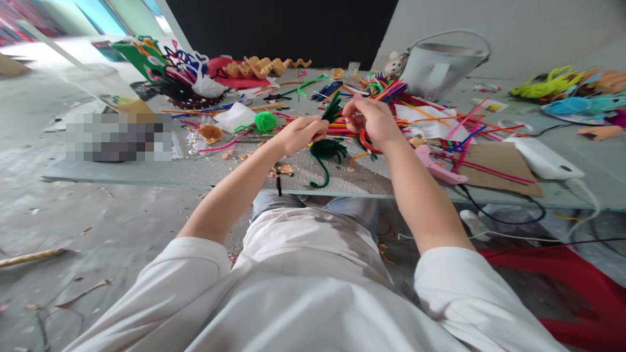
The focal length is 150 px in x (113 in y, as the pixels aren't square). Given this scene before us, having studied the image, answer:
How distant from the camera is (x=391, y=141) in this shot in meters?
0.25

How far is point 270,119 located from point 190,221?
1.090ft

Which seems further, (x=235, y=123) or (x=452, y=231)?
(x=235, y=123)

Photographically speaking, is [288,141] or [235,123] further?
[235,123]

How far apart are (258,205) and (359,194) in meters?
0.40

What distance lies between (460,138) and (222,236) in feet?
2.08

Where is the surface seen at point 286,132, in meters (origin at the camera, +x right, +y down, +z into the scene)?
(-0.032, -0.095, 0.249)

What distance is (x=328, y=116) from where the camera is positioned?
0.26m

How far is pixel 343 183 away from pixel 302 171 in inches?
3.56

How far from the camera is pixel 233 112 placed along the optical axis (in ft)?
1.44

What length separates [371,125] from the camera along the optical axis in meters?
0.24

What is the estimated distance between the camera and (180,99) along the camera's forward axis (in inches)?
19.31

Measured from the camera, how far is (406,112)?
47.3 cm

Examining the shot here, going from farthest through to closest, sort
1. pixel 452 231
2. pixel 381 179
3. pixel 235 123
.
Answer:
1. pixel 235 123
2. pixel 381 179
3. pixel 452 231

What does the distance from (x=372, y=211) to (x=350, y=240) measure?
233mm

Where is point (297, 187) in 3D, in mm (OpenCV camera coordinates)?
(-16, 26, 306)

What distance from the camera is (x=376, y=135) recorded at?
0.822 ft

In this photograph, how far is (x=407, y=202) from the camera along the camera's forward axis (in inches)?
10.52

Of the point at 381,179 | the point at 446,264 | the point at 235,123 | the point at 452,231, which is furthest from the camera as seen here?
the point at 235,123

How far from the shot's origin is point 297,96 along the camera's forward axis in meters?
0.55

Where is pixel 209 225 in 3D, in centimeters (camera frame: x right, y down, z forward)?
(-15.0, 10.0, 24.1)

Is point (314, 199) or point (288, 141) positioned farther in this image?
point (314, 199)

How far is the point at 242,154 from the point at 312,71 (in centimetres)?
68.0
